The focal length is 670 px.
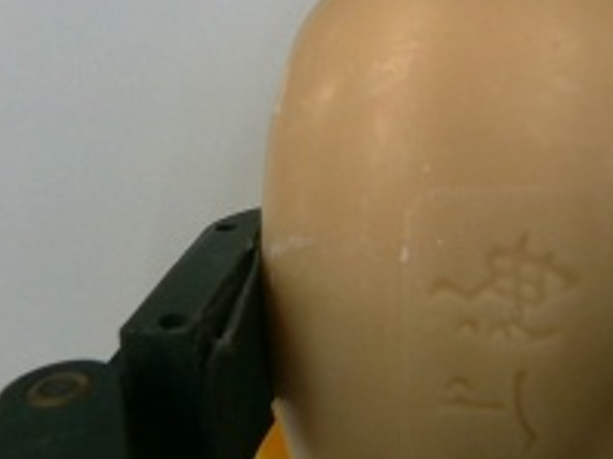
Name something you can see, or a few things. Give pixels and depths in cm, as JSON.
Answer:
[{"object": "beige oval soap bar", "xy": [488, 251], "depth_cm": 7.1}]

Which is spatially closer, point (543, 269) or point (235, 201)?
point (543, 269)

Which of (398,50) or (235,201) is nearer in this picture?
(398,50)

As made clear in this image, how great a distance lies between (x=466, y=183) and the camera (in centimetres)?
7.0

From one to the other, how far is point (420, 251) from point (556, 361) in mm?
20

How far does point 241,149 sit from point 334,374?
0.358 ft

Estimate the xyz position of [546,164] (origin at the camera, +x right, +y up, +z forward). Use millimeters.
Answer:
(26, 7, 68)

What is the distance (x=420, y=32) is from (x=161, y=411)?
4.9 cm

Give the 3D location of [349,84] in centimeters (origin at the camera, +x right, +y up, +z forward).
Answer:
(0.5, 1.6, 7.5)

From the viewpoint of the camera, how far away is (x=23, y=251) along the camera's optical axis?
0.632 ft

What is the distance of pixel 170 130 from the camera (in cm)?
18.7

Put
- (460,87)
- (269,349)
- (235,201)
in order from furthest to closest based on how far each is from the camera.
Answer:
(235,201)
(269,349)
(460,87)

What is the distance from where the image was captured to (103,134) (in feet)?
0.627

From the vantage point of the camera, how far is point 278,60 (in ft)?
0.596

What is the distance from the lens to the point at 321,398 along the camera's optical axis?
0.084 metres

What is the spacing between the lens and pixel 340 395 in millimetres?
82

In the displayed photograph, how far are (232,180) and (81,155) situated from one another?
4.3cm

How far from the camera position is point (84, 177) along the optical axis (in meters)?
0.191
